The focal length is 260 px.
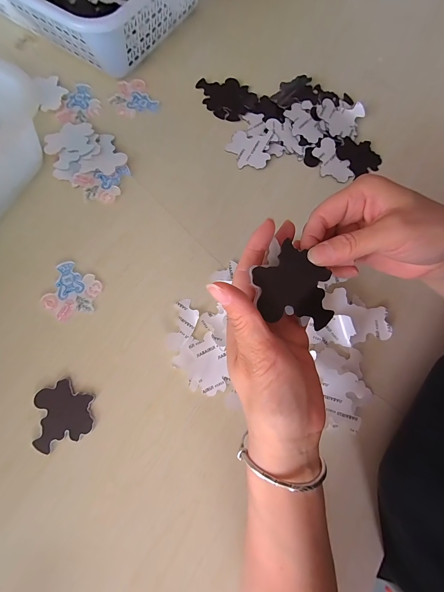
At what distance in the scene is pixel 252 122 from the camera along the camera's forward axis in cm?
35.6

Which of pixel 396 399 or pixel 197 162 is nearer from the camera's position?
pixel 396 399

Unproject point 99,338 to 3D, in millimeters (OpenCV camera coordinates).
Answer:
(-137, 47, 284)

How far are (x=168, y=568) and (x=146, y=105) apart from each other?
0.54m

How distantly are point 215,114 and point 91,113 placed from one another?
0.17m

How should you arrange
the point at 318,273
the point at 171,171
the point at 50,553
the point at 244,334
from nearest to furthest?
the point at 244,334 → the point at 318,273 → the point at 50,553 → the point at 171,171

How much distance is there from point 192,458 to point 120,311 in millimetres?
173

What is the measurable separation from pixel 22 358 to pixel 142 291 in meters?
0.15

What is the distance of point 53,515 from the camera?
9.67 inches

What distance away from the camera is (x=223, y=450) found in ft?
0.86

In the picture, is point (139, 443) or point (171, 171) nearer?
point (139, 443)

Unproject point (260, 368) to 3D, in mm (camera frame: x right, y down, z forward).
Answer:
(22, 41, 145)

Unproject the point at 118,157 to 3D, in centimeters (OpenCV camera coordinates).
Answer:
(-13.3, -17.8, 32.8)

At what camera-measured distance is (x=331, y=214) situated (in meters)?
0.18

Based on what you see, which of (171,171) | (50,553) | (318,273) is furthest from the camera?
(171,171)

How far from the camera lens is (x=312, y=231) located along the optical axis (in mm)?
187

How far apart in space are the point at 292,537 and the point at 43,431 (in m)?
0.25

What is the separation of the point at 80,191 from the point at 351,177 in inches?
13.89

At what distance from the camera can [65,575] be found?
0.24m

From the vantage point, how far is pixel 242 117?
0.35 metres

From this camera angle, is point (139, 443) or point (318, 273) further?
point (139, 443)

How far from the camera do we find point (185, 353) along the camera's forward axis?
0.914 feet

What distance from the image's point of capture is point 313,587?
160 millimetres
